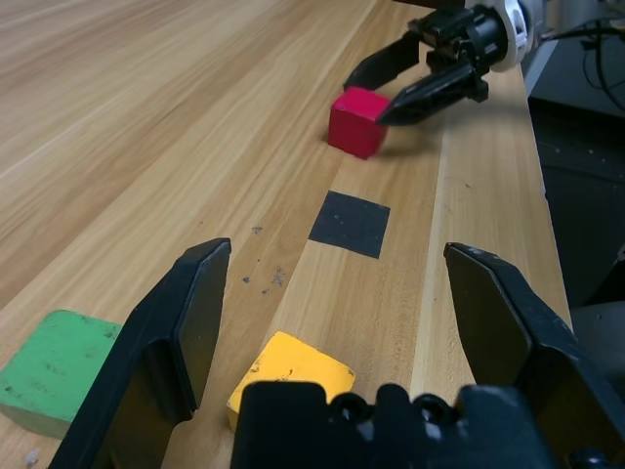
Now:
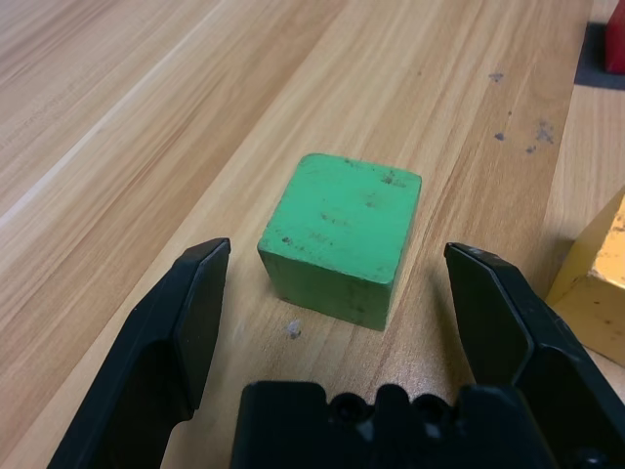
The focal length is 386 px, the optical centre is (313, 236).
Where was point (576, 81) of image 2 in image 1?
[310, 237]
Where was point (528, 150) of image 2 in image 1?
[263, 292]
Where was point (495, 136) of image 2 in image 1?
[243, 279]
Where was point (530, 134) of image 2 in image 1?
[268, 278]
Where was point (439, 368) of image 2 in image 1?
out of view
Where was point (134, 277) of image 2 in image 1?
out of view
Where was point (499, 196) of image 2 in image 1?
[233, 330]
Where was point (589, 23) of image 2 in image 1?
[329, 191]
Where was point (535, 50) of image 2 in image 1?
[289, 209]
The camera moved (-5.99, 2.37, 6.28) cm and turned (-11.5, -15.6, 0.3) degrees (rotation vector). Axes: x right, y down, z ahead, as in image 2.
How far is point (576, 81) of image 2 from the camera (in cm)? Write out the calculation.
Same point in image 1: (310, 237)
Lens distortion: small
With the camera's turn undone = (310, 237) rotated by (11.5, 15.6, -0.3) degrees = (419, 156)
Parallax in x = 419 - 576 = -157 px
Pixels from centre = 419 - 313 = 106 px
Depth = (focal length * move right - pixels from centre * move ahead) / parallax = (386 * (-5.99) - 106 * 6.28) / (-157) = (-2312.14 - 665.68) / (-157) = -2977.82 / (-157) = 19.0 cm
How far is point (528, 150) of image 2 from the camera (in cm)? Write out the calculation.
Same point in image 1: (263, 292)
Lens distortion: small
With the camera's turn undone = (263, 292) rotated by (11.5, 15.6, -0.3) degrees = (369, 214)
Parallax in x = 369 - 528 = -159 px
Pixels from centre = 369 - 313 = 56 px
Depth = (focal length * move right - pixels from centre * move ahead) / parallax = (386 * (-5.99) - 56 * 6.28) / (-159) = (-2312.14 - 351.68) / (-159) = -2663.82 / (-159) = 16.8 cm
